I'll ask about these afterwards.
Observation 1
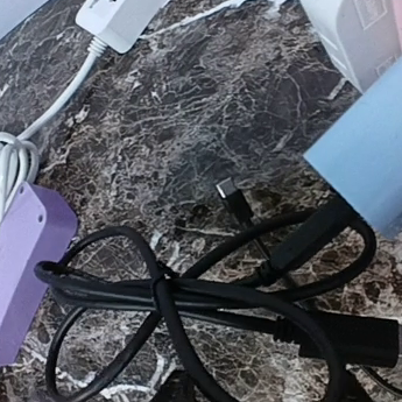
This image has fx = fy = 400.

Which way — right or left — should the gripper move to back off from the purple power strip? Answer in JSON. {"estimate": "right"}
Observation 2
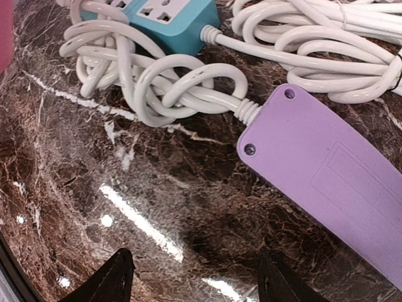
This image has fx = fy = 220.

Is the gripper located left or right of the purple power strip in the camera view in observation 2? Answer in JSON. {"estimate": "left"}
